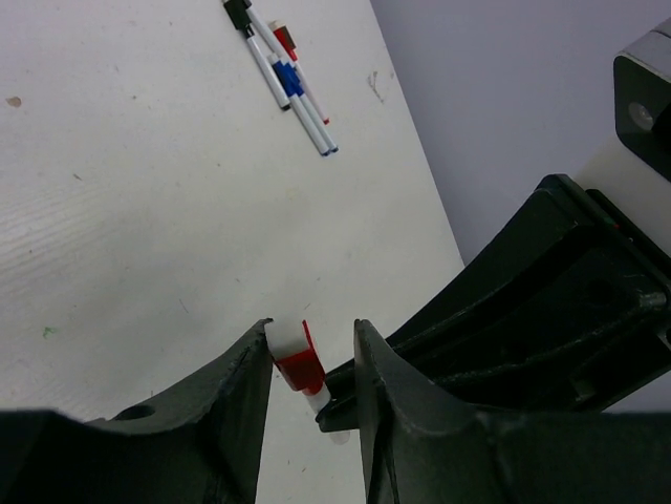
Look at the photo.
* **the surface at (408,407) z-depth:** 7.4 cm
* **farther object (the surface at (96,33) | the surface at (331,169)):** The surface at (331,169)
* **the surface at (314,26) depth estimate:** 47.1 cm
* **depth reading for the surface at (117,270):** 24.9 cm
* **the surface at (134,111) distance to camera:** 27.4 cm
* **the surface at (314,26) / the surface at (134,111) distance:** 28.0 cm
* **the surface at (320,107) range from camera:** 44.9 cm
